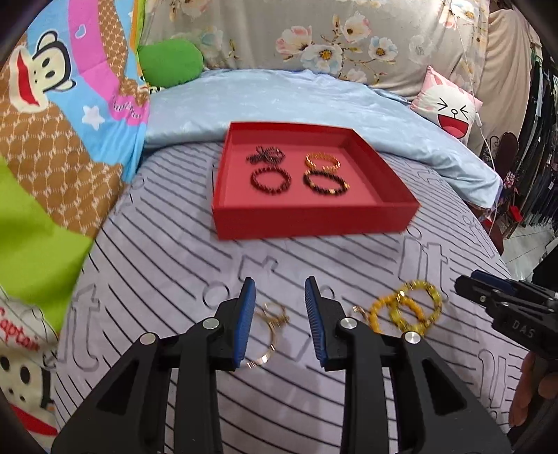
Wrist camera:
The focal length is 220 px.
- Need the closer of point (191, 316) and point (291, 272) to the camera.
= point (191, 316)
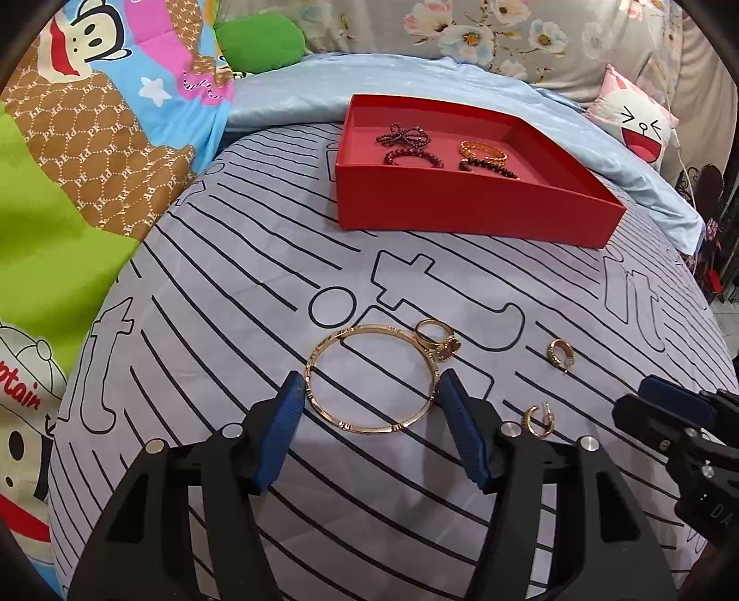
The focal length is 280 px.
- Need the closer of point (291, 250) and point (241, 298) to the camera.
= point (241, 298)
